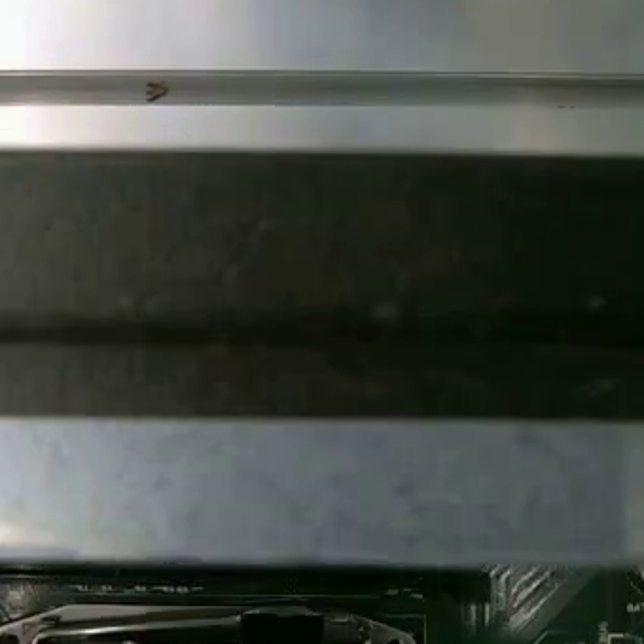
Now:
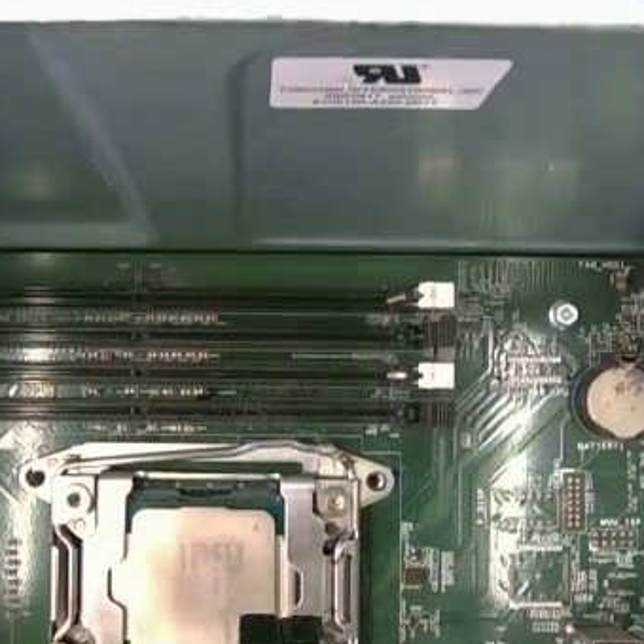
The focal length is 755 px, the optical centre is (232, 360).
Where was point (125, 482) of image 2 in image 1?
out of view
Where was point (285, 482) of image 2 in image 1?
out of view
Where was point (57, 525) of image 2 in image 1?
out of view
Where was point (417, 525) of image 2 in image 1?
out of view
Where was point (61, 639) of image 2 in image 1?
out of view
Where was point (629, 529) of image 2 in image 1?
out of view
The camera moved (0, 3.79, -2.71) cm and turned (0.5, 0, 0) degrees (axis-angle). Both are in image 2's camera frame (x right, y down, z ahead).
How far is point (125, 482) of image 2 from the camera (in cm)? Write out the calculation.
Same point in image 1: out of view, so can't triangulate
Depth ≈ 20.1 cm
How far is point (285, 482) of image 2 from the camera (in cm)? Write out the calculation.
Same point in image 1: out of view, so can't triangulate
Depth ≈ 20.1 cm
